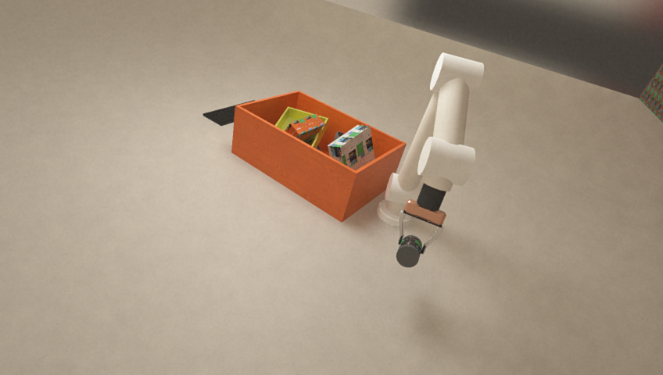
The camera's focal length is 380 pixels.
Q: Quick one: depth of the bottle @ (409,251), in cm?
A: Measured from the camera, the bottle @ (409,251) is 103.2 cm away.
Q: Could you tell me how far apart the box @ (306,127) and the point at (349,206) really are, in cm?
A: Between the box @ (306,127) and the point at (349,206), the distance is 39.1 cm.
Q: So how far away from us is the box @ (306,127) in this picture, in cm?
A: In camera coordinates, the box @ (306,127) has a depth of 155.8 cm.
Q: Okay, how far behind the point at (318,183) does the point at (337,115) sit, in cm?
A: Behind the point at (318,183), at a greater camera distance, sits the point at (337,115), by 31.9 cm.
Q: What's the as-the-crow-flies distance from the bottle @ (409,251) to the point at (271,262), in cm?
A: The vector from the bottle @ (409,251) to the point at (271,262) has a length of 42.6 cm.
